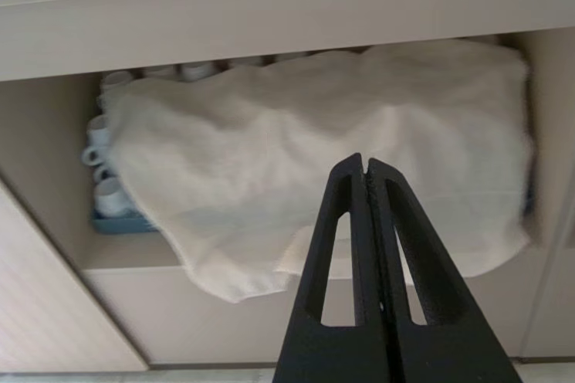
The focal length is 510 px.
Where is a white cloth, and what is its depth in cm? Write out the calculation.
Position in the image: (230, 141)
Opposite edges: (130, 193), (531, 149)
Apparent size = √((531 − 130)² + (193 − 149)²) = 403 px
Actual size ≈ 67.3 cm
Distance from the camera = focal length × actual size ÷ apparent size = 510 × 67.3 ÷ 403 = 85.2 cm
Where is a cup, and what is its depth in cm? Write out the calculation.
Position in the image: (113, 203)
Opposite edges: (104, 179), (117, 217)
Apparent size = √((117 − 104)² + (217 − 179)²) = 40 px
Actual size ≈ 7.5 cm
Distance from the camera = focal length × actual size ÷ apparent size = 510 × 7.5 ÷ 40 = 95.6 cm
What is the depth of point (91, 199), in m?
0.958
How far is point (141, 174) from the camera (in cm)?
87.0
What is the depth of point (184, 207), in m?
0.877
